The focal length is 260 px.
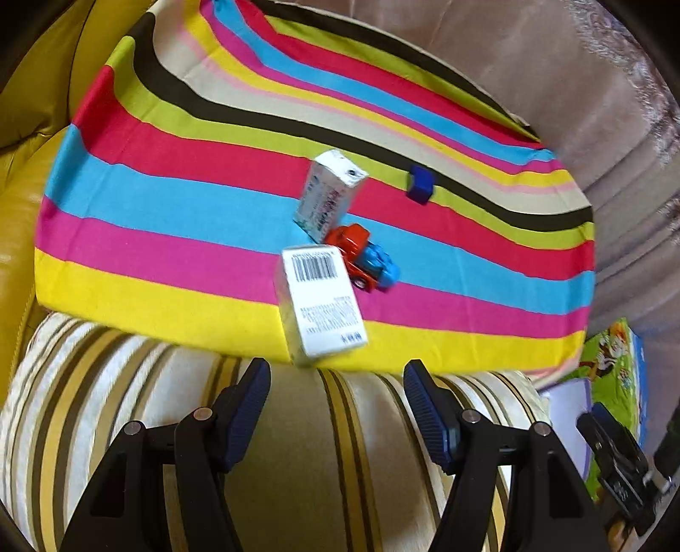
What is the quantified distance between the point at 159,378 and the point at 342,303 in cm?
11.5

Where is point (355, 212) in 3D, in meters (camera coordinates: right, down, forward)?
(0.020, -0.081, 0.250)

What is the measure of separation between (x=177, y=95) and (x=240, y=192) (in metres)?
0.189

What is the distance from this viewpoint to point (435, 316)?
235 millimetres

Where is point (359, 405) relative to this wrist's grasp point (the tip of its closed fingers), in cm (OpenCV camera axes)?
(1.4, 3.0, 1.2)

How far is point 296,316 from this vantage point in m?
0.145

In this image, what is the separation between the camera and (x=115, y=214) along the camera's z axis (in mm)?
158

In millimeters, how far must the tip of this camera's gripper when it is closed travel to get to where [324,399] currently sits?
27

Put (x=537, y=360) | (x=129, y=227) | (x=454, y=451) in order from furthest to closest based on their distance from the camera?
1. (x=537, y=360)
2. (x=129, y=227)
3. (x=454, y=451)

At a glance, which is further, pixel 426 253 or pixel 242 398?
pixel 426 253

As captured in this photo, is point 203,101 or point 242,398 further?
point 203,101

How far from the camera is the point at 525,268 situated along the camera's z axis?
1.146 feet

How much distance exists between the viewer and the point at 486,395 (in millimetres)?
174

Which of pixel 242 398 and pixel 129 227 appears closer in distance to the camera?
pixel 242 398

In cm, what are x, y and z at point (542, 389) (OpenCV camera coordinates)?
(29.4, 13.5, 26.9)

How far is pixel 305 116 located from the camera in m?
0.299

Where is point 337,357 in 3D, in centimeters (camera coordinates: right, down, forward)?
(0.2, 4.6, 18.6)

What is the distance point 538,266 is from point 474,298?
0.229 m

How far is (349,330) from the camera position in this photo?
15.3 centimetres

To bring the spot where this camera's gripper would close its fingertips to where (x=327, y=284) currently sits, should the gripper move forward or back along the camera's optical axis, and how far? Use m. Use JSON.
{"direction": "forward", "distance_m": 0.029}

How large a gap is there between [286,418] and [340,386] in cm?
4.5

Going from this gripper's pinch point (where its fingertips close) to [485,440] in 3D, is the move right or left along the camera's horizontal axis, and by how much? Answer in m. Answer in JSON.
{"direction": "right", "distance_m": 0.045}

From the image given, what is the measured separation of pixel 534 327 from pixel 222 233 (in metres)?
0.406

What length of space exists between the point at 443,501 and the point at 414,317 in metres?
0.156

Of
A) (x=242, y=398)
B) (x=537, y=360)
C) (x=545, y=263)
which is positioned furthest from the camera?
(x=545, y=263)

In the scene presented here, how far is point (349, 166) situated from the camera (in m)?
0.161

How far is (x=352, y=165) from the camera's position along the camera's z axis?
0.533ft
